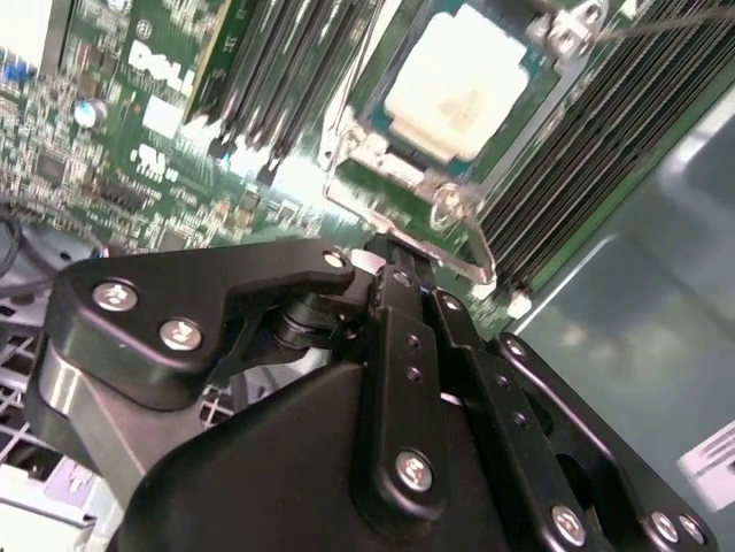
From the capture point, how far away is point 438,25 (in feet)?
0.525

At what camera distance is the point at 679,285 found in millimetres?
158

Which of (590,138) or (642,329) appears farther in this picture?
(590,138)

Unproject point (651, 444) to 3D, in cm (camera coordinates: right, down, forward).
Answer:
(9.0, 5.3, 14.1)

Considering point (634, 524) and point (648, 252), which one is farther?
point (648, 252)

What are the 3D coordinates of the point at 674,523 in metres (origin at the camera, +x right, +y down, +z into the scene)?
(0.056, 0.046, 0.082)

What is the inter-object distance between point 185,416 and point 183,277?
0.081 feet

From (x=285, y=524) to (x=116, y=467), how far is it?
0.090ft

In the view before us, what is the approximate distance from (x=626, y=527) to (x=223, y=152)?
0.166 metres

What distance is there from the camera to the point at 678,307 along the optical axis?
155mm

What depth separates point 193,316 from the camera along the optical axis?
0.074 m

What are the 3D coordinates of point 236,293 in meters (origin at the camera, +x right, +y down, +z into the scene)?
(-0.025, 0.004, 0.086)

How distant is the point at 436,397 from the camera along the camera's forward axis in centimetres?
8.1

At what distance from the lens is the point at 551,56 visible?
0.549 ft

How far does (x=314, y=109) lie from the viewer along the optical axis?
0.598 feet

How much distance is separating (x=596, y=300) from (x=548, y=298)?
2.9 cm

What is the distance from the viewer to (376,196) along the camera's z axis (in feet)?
0.660

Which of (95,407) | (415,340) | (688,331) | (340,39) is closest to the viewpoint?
(95,407)

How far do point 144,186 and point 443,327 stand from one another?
0.509 ft

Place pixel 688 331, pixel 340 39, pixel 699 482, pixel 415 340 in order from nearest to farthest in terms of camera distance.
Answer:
pixel 415 340, pixel 699 482, pixel 688 331, pixel 340 39

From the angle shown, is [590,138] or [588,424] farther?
[590,138]

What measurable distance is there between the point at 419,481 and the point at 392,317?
1.60 inches

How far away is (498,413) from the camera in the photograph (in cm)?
8.4
